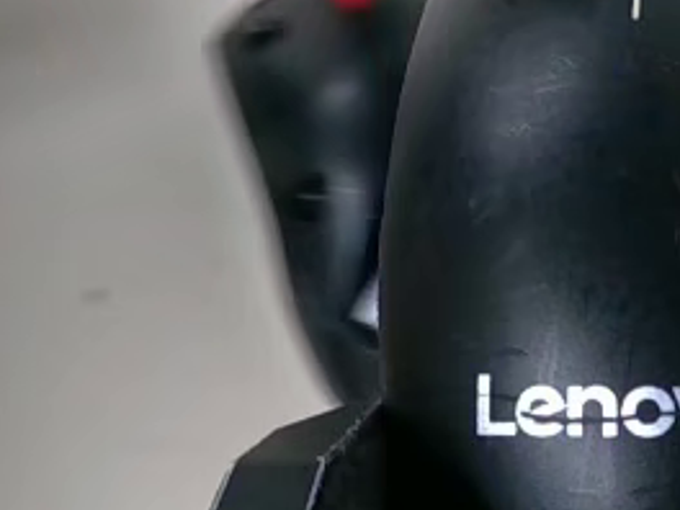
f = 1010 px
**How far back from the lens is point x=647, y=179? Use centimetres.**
8.7 centimetres

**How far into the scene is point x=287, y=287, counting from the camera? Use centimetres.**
19.4 centimetres

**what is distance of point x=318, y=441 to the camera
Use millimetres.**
84 millimetres

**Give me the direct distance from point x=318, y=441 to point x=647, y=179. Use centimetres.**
3.7 centimetres

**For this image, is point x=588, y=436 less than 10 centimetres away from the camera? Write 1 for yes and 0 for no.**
1

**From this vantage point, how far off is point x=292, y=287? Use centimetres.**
19.3 centimetres

